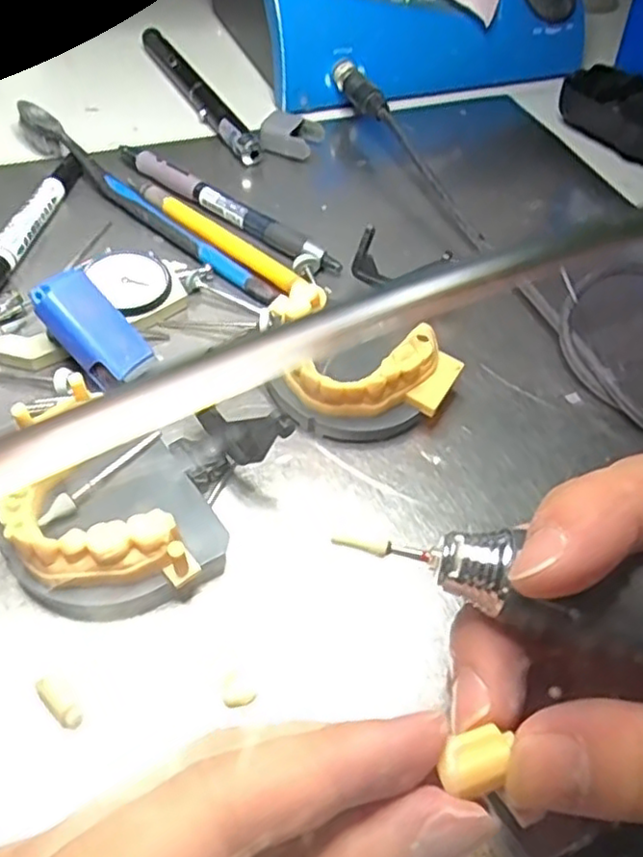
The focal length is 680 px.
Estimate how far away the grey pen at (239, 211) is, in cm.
33.2
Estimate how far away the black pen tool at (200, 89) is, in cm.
40.3
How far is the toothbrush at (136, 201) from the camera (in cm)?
32.6
